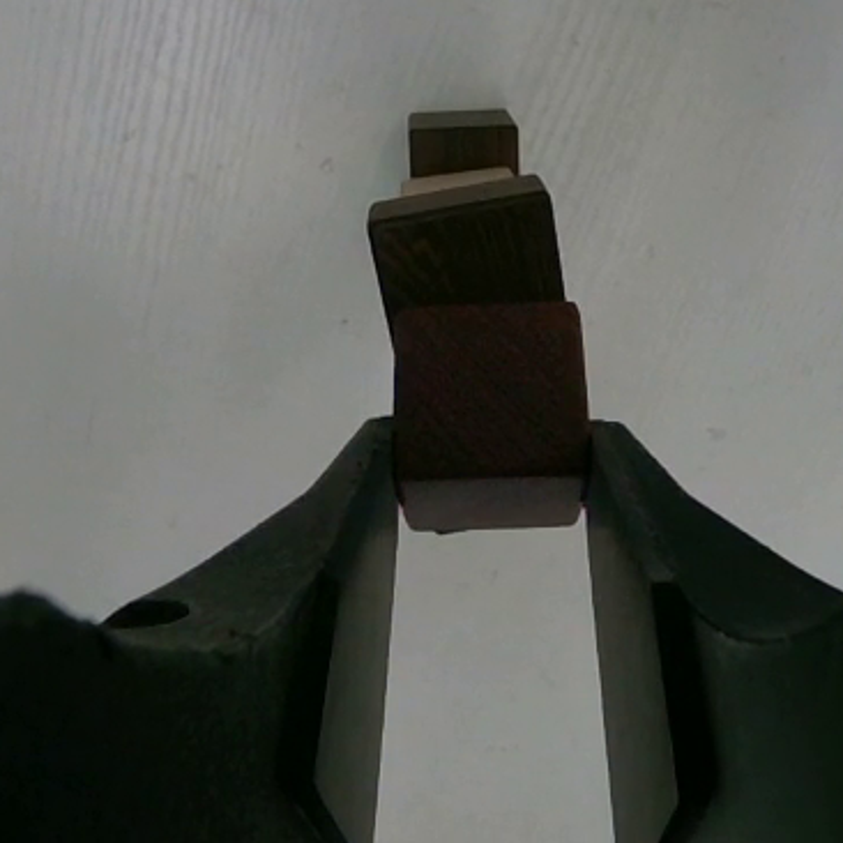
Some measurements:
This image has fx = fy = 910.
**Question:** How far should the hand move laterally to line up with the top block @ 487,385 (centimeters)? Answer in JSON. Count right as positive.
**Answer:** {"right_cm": -0.2}

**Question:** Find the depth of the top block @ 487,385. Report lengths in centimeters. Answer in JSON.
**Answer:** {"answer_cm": 14.0}

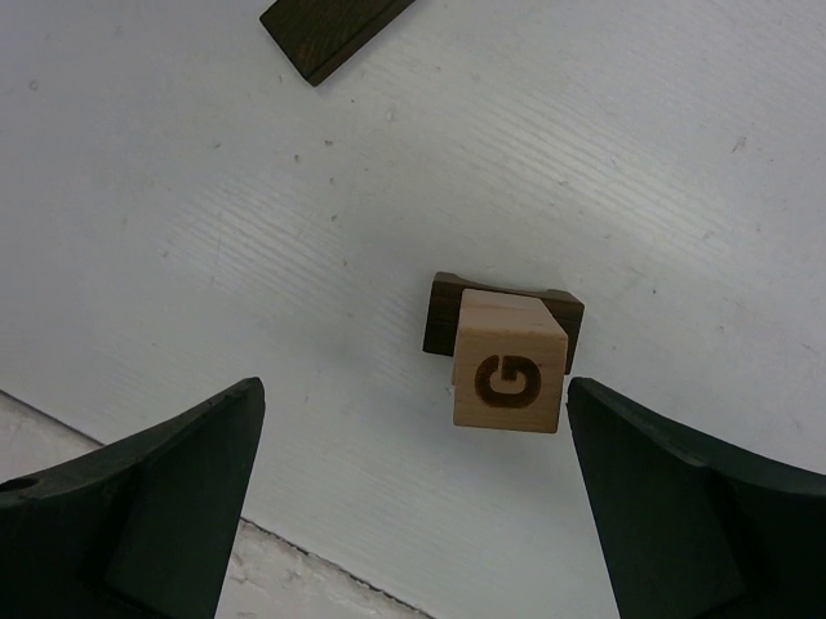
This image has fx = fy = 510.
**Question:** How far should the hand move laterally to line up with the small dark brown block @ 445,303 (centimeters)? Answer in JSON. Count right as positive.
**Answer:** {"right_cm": 1.0}

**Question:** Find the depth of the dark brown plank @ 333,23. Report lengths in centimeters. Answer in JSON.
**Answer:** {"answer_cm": 19.4}

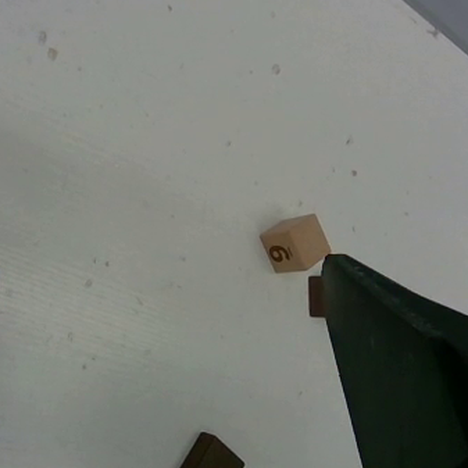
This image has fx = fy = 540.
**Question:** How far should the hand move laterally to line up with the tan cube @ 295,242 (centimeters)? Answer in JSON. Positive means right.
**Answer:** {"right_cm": 8.4}

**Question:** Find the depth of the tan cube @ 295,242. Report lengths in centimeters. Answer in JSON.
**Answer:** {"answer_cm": 36.0}

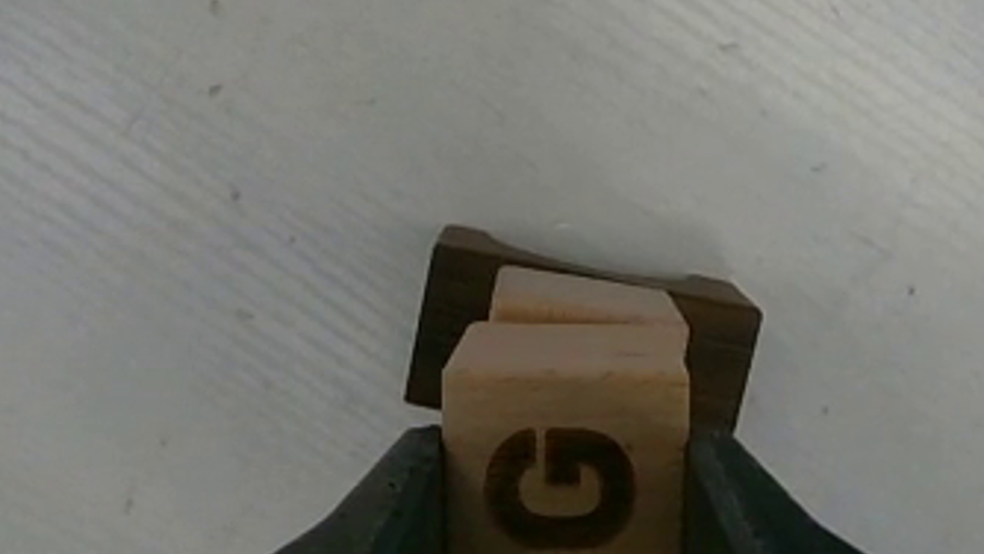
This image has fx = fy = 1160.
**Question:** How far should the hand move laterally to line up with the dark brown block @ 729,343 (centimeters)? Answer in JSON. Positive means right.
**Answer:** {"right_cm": 2.5}

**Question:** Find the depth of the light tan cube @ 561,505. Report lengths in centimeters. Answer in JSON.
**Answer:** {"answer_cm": 14.0}

